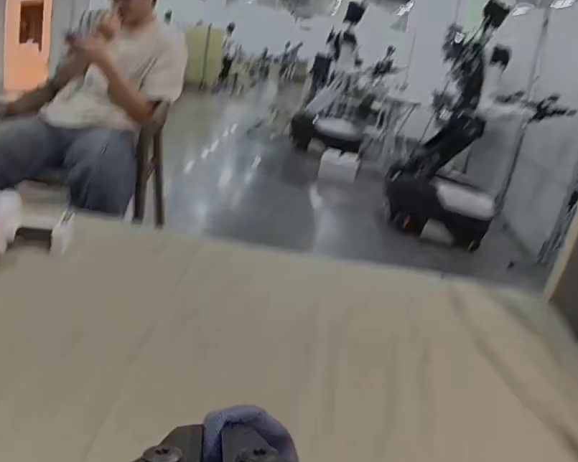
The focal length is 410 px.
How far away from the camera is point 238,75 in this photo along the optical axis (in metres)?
6.689

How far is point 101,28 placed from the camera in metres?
1.172

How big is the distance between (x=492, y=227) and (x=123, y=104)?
8.961 feet

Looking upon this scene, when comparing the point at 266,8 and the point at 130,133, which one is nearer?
the point at 130,133

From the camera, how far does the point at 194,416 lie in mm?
446

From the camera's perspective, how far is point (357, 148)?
3767 millimetres

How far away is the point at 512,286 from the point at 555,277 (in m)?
1.382

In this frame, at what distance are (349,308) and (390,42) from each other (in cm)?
589.1

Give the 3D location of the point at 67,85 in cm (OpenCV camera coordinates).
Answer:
(-80.1, -55.8, 130.0)

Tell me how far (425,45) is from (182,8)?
4150mm

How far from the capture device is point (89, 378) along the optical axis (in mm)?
454

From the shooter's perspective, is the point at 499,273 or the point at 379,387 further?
the point at 499,273

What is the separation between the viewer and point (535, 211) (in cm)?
259.4

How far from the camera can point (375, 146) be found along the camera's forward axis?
3.999m

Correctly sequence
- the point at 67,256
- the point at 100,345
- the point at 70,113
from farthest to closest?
1. the point at 70,113
2. the point at 67,256
3. the point at 100,345

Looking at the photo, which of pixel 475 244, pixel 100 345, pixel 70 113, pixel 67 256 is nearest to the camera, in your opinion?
pixel 100 345

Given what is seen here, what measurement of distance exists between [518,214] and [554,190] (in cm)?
50.2

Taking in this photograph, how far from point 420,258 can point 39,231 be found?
194.6 cm

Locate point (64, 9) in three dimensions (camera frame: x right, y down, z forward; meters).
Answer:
(-3.604, -3.837, 5.534)

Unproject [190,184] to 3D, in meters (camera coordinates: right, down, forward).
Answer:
(-0.672, -0.324, 2.746)

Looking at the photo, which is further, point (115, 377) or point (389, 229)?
point (389, 229)

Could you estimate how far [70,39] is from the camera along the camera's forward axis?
110.3cm

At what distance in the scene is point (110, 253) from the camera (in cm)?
74.8
